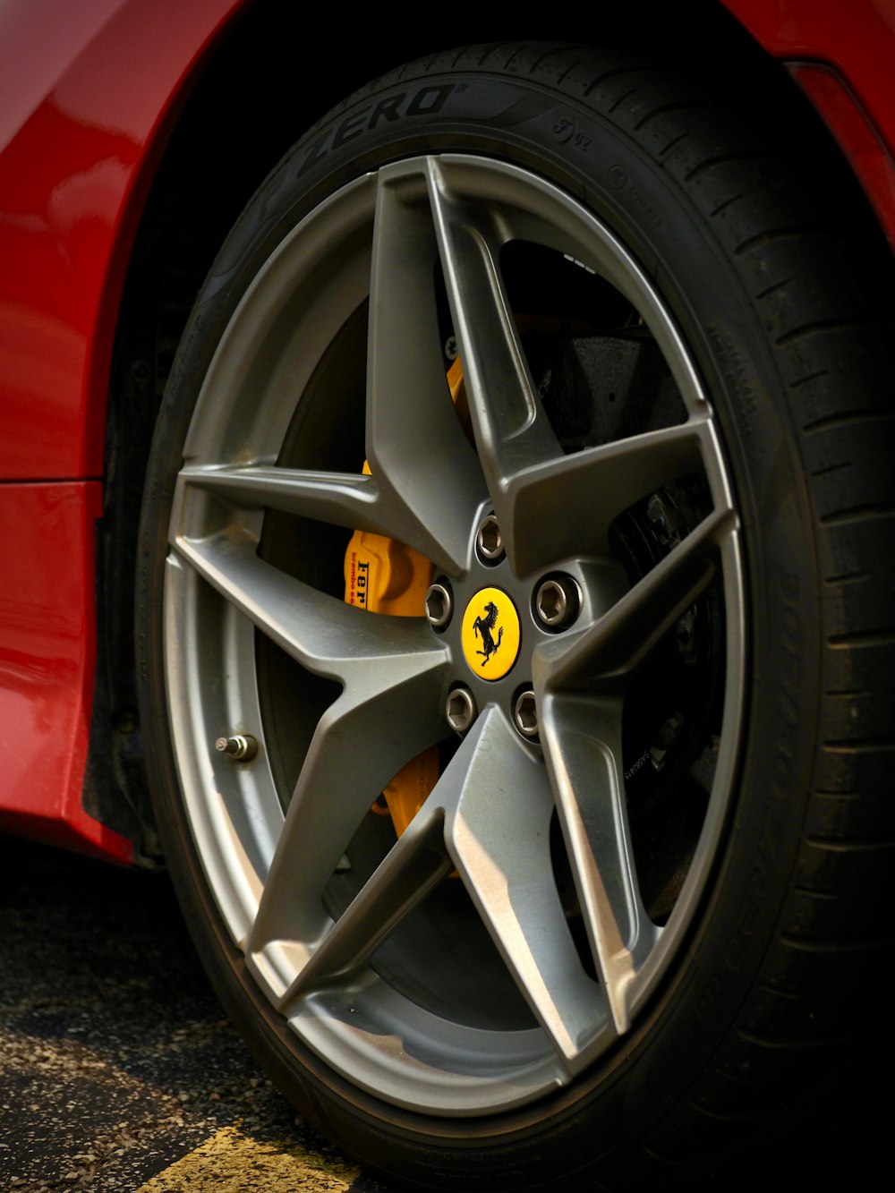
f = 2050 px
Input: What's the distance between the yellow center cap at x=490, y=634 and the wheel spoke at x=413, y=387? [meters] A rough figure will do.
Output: ~0.15 meters
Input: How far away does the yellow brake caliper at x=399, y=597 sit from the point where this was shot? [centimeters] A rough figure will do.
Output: ~123 centimeters
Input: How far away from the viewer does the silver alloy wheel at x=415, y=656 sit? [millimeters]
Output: ~1139 millimeters
